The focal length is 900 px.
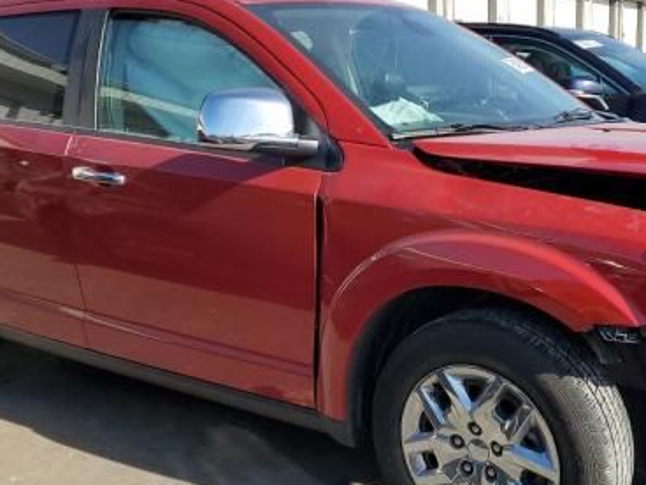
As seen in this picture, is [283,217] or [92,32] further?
[92,32]

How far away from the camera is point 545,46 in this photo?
23.4 ft

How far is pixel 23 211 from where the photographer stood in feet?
12.7

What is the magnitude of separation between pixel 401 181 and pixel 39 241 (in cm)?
178

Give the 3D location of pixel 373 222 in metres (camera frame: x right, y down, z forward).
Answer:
(0.16, -0.06, 2.78)

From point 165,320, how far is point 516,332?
4.82 ft

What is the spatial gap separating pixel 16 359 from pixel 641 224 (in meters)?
3.84

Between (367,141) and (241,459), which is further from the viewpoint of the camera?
(241,459)

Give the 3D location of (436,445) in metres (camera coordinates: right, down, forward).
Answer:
(0.35, 0.63, 2.73)

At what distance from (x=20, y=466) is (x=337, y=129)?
1.98 metres

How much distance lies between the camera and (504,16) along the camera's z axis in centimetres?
1884

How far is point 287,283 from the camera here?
9.89ft

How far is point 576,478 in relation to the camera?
2450 millimetres

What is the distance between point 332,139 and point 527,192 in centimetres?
70

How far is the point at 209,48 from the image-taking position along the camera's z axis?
3.33m

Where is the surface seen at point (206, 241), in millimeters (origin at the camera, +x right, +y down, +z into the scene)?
(-406, -1, 3189)

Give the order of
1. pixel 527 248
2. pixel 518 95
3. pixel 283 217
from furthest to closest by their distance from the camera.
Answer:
pixel 518 95, pixel 283 217, pixel 527 248

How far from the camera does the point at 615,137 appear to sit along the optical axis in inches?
114

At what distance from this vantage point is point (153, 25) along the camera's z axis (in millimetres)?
3526

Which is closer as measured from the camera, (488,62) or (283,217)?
(283,217)

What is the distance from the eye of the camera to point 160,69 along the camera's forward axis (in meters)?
3.49

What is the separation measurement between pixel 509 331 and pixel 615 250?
1.26 feet

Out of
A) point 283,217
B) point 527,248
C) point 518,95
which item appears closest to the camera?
point 527,248
